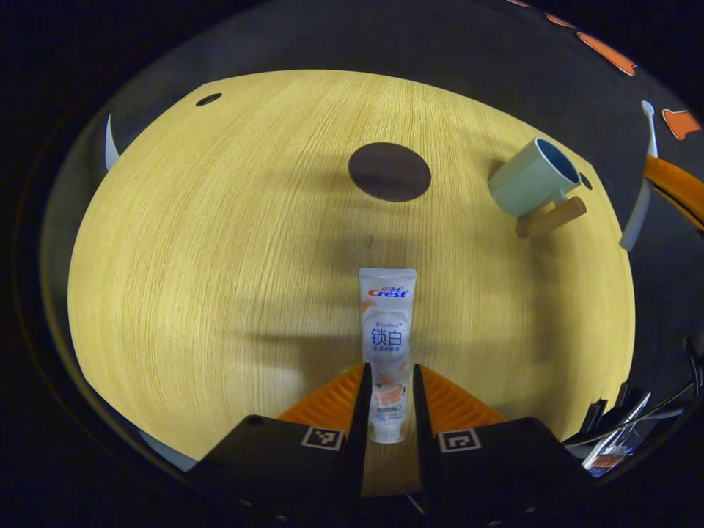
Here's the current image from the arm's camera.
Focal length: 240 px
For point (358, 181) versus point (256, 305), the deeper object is point (358, 181).
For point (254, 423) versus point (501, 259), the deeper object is point (501, 259).
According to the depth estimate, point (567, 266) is 21.9 centimeters from the camera.
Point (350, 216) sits 20.4 centimeters from the camera.
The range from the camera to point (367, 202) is 21.1 centimeters.
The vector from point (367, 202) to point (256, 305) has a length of 14.0 centimeters.
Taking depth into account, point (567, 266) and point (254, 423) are 37.2 centimeters apart.
